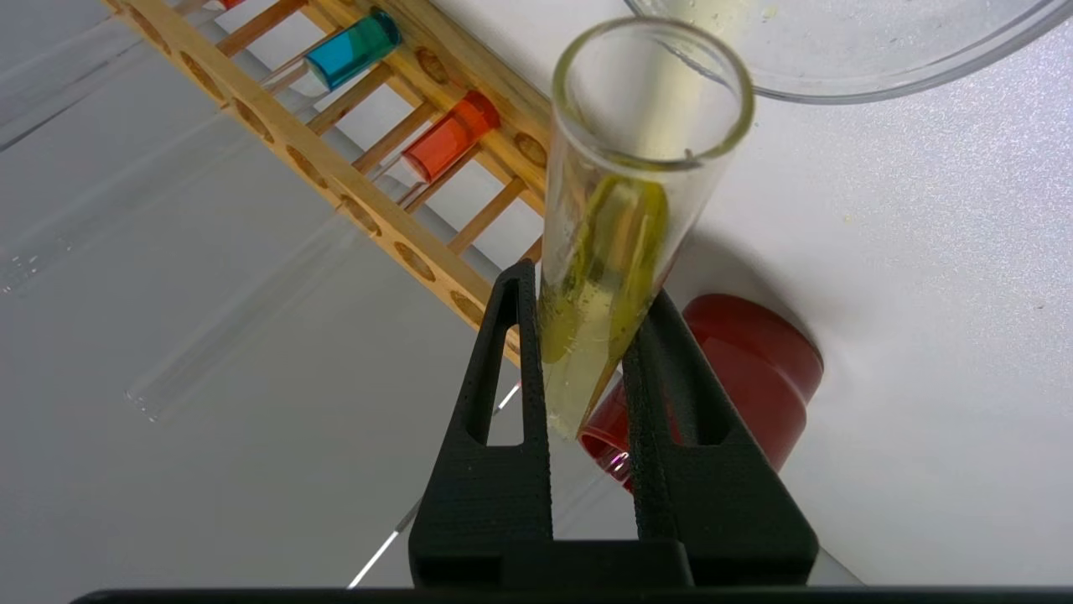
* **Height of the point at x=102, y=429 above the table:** 27 cm.
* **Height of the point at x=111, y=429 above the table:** 27 cm.
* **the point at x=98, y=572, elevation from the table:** 34 cm.
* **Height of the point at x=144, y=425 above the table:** 25 cm.
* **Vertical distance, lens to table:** 14 cm.
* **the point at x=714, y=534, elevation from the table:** 12 cm.
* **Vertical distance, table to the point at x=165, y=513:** 29 cm.
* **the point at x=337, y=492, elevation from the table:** 21 cm.
